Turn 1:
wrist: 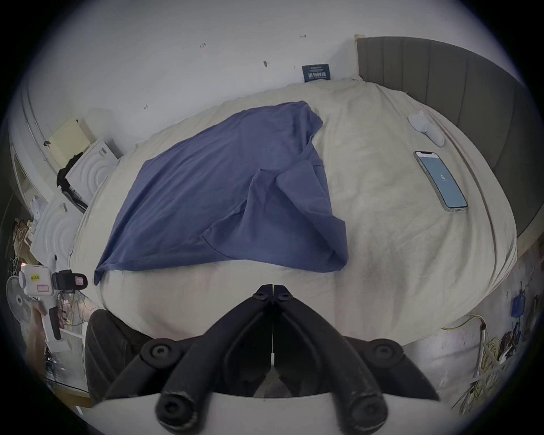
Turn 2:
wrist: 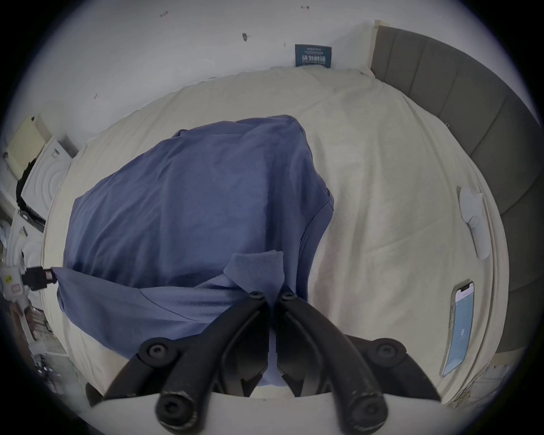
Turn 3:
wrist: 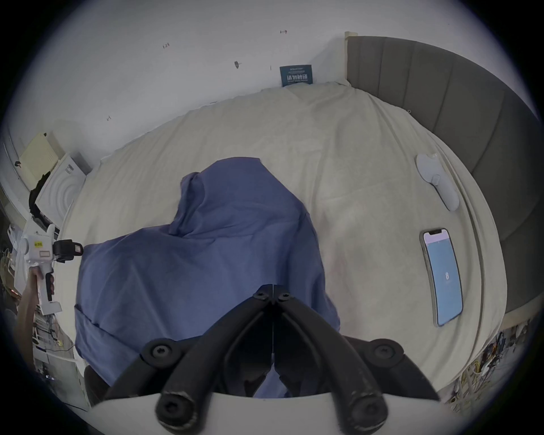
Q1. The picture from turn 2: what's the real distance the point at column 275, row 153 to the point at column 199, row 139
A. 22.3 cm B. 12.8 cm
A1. B. 12.8 cm

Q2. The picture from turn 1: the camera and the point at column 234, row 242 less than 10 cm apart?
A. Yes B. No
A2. B. No

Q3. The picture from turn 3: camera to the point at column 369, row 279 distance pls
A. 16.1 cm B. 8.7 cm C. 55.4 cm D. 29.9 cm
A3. A. 16.1 cm

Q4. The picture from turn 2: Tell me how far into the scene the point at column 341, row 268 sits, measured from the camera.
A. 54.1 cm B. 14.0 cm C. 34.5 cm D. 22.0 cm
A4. B. 14.0 cm

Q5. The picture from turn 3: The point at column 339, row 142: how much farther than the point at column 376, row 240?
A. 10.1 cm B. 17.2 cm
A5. A. 10.1 cm

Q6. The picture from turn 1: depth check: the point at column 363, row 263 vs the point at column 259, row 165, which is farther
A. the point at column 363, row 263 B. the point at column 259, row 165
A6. B. the point at column 259, row 165

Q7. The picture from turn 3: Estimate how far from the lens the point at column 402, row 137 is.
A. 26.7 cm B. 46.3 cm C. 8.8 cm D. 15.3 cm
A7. A. 26.7 cm

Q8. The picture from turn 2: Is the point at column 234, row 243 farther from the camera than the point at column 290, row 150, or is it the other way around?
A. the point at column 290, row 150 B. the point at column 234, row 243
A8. A. the point at column 290, row 150

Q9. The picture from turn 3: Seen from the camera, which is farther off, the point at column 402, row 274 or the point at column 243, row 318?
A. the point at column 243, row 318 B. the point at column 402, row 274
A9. B. the point at column 402, row 274

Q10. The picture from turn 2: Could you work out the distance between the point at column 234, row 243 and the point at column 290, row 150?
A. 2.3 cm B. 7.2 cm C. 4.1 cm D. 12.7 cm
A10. D. 12.7 cm

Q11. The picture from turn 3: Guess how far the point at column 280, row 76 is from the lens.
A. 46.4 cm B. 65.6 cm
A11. B. 65.6 cm

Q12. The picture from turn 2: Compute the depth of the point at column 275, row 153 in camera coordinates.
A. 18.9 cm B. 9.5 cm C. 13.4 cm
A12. A. 18.9 cm

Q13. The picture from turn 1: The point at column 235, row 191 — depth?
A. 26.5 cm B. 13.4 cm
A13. A. 26.5 cm

